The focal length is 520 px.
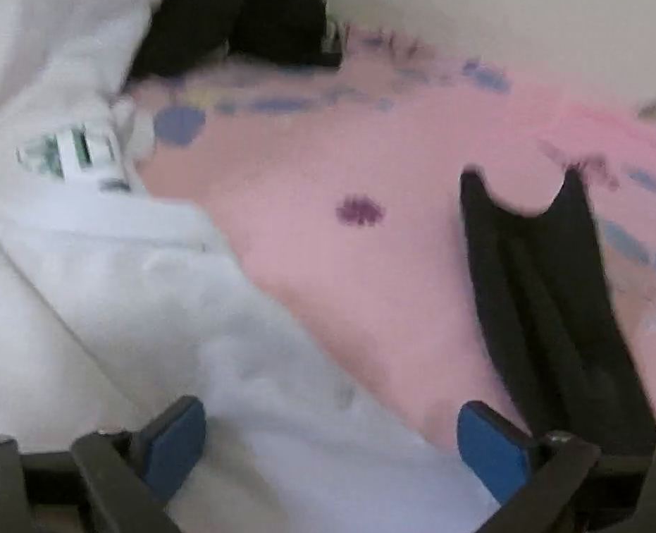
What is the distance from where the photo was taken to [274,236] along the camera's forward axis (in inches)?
9.51

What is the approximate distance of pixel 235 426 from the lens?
0.15m

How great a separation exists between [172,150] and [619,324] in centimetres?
25.6

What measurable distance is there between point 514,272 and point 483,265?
0.02 metres

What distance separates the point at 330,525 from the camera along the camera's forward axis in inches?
5.26

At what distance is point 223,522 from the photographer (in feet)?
0.43

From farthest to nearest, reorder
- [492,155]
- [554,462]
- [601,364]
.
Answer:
[492,155], [601,364], [554,462]

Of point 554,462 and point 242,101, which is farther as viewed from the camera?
point 242,101

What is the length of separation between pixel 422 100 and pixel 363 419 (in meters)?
0.31

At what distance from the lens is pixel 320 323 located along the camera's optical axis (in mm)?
201

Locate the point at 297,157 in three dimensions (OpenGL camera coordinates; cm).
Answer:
(-1.8, 6.4, -30.3)

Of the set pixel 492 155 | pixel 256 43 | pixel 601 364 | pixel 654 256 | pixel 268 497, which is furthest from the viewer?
pixel 256 43

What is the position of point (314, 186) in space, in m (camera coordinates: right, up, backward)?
(-0.007, 0.043, -0.279)

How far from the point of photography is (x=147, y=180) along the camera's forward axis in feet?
0.88

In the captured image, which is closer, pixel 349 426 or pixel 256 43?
pixel 349 426

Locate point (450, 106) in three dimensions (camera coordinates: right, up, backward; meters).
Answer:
(0.099, 0.131, -0.406)

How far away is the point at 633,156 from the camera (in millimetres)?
384

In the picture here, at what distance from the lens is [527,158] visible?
1.140 feet

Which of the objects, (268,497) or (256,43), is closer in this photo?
(268,497)

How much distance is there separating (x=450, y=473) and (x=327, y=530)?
4.3cm

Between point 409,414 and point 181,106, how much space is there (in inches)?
10.84

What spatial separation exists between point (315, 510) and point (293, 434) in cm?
2.5

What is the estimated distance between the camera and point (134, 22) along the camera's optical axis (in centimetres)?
33.3
